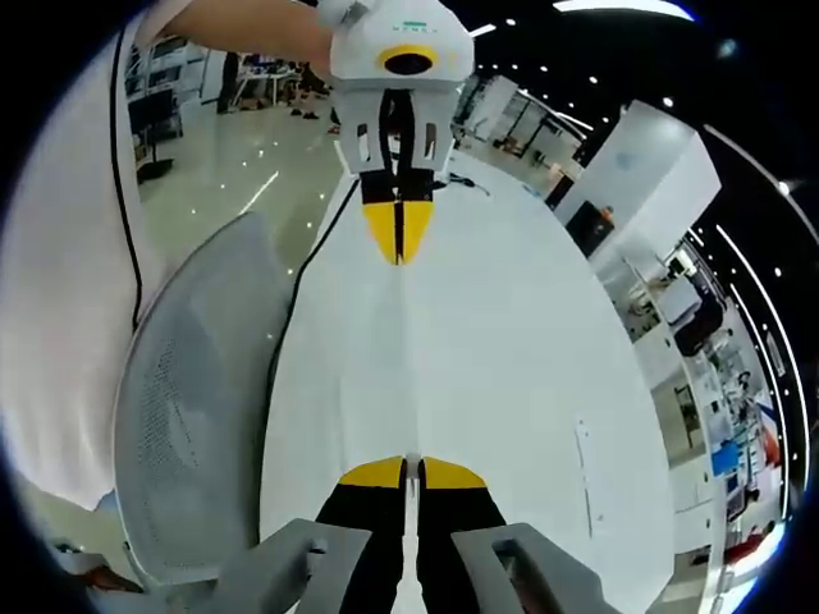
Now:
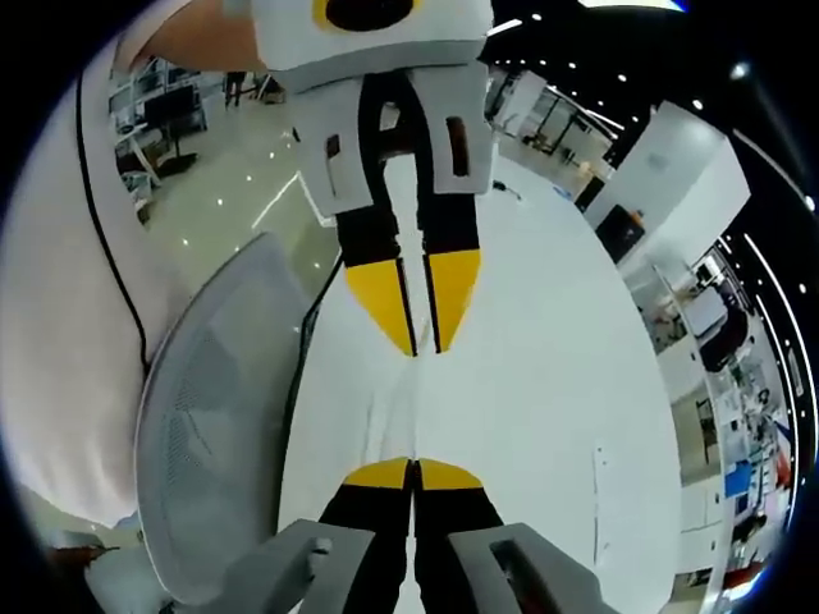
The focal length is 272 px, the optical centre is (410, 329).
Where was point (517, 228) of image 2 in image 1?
[488, 223]
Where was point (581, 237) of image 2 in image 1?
[552, 231]
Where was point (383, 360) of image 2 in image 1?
[361, 344]
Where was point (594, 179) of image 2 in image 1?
[564, 179]
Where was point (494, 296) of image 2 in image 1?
[467, 284]
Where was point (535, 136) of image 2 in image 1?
[505, 139]
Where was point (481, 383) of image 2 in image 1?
[460, 365]
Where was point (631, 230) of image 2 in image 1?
[601, 226]
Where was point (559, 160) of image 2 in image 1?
[530, 162]
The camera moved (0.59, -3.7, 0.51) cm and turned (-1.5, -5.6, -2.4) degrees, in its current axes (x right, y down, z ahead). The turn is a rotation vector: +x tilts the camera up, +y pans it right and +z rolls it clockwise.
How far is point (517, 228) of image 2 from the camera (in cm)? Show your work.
In image 1: (488, 223)
Lens distortion: too large to triangulate
Depth by eye ≈ 80.5 cm
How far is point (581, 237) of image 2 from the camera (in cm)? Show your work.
In image 1: (552, 231)
Lens distortion: too large to triangulate
Depth by eye ≈ 102.4 cm
